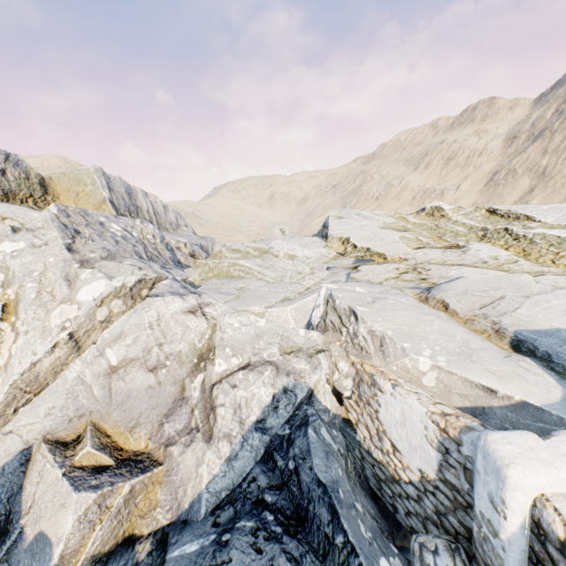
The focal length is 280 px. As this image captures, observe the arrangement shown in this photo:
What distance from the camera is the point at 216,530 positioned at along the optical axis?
418cm

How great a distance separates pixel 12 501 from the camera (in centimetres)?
551

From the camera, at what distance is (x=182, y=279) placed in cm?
1130

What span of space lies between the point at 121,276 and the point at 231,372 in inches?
181

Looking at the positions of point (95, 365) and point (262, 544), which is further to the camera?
point (95, 365)

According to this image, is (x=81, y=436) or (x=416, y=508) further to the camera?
(x=81, y=436)

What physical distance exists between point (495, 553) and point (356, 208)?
7773 cm

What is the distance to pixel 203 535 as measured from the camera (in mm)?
4195

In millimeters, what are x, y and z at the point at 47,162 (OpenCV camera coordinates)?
(-48303, -24741, 58000)

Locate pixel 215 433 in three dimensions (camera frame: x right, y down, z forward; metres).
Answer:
(-1.25, 2.78, 5.23)

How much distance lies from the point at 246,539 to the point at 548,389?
5.68m

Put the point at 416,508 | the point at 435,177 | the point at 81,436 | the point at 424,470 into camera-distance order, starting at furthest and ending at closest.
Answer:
the point at 435,177, the point at 81,436, the point at 416,508, the point at 424,470

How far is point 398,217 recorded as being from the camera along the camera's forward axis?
15398mm

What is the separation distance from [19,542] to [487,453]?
7589 mm

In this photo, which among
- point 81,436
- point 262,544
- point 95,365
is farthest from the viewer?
point 95,365

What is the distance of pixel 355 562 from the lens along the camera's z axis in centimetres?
343

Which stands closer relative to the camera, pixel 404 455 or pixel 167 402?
pixel 404 455

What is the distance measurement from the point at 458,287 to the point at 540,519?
594 cm

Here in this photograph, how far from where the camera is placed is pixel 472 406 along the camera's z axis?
211 inches

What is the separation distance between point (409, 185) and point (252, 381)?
75.3m

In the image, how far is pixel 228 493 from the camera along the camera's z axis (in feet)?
15.5

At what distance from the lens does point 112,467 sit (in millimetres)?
5324

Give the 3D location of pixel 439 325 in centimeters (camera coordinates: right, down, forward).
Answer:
(364, 99, 656)
